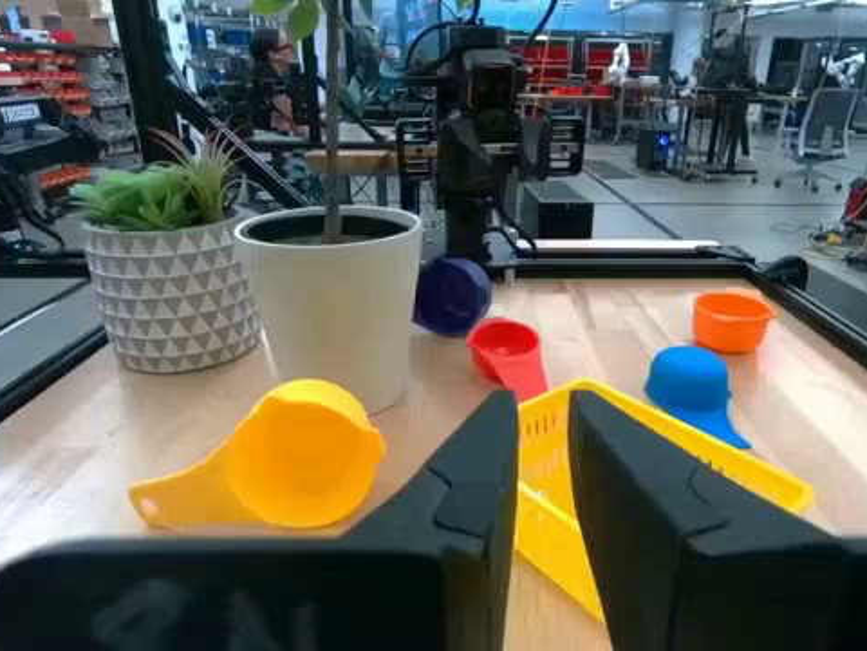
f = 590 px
1. If a flash went off at the camera, which object would its light reach first, the red-orange measuring cup located at (x=504, y=340) or the yellow measuring cup located at (x=284, y=476)?
the yellow measuring cup
2. Suppose the red-orange measuring cup located at (x=504, y=340) got nudged directly toward the yellow measuring cup located at (x=284, y=476). Would it move to the left or right in the image?
left
3. If someone meant to list the red-orange measuring cup located at (x=504, y=340) and the yellow measuring cup located at (x=284, y=476) from right to left but mistakenly went left to right, which would they name first, the red-orange measuring cup located at (x=504, y=340) or the yellow measuring cup located at (x=284, y=476)?
the yellow measuring cup
